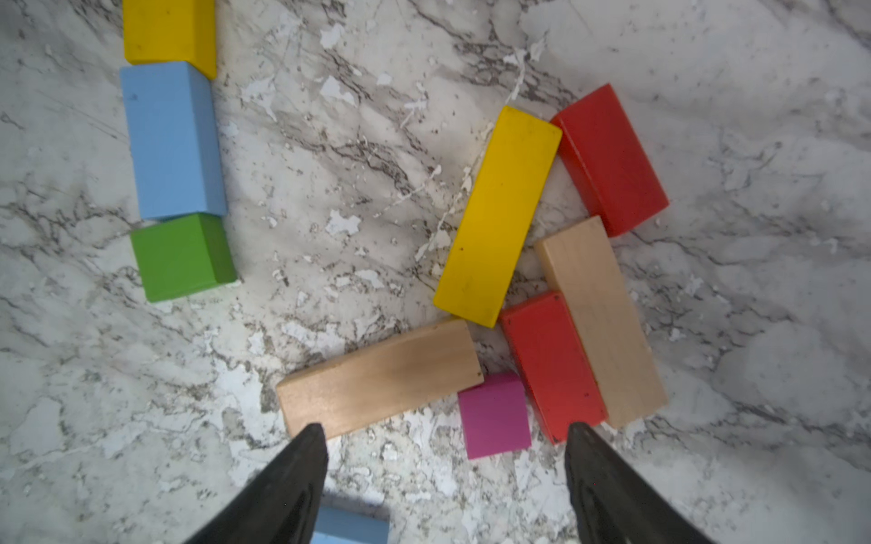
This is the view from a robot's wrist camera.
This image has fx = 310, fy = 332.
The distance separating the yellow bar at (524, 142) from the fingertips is 11.9 cm.
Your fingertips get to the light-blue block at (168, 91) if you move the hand 11.6 cm to the left, 9.3 cm up and 8.5 cm forward.
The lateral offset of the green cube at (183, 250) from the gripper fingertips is 11.1 cm to the left.
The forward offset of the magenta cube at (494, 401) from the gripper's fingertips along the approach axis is 3.7 cm.
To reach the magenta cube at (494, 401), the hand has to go right.
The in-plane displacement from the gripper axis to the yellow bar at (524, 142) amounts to 3.8 cm to the right and 7.4 cm up.
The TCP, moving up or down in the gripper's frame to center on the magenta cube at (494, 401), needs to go 2.4 cm down.
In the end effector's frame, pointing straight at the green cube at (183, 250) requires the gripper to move up.
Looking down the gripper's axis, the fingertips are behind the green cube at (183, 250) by 5.7 cm.
